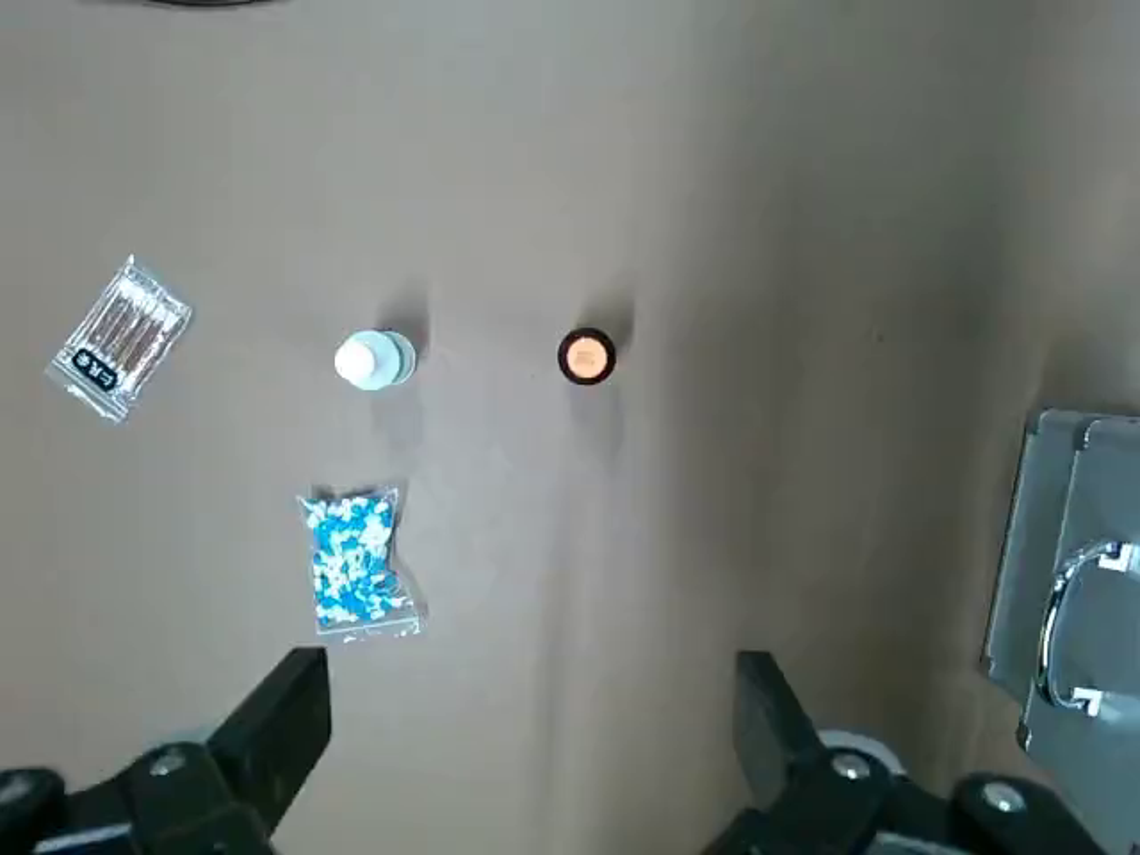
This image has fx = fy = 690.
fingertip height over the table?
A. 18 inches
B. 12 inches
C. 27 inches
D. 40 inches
A
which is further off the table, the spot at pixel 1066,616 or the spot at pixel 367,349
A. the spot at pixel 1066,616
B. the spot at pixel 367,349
A
